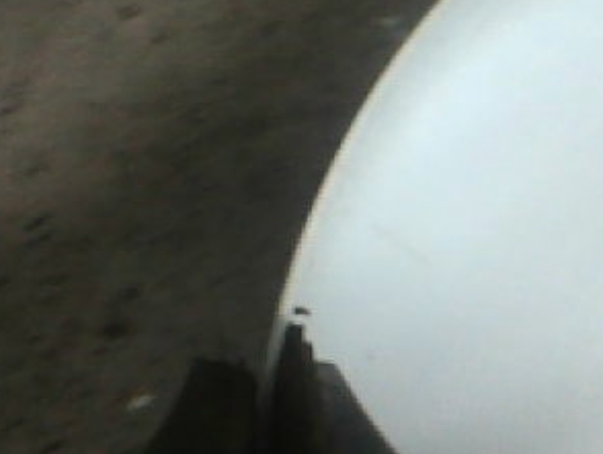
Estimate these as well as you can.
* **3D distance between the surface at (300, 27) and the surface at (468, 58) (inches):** 3.0
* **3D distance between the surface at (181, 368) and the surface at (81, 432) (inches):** 0.9
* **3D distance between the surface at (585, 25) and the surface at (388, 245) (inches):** 2.0
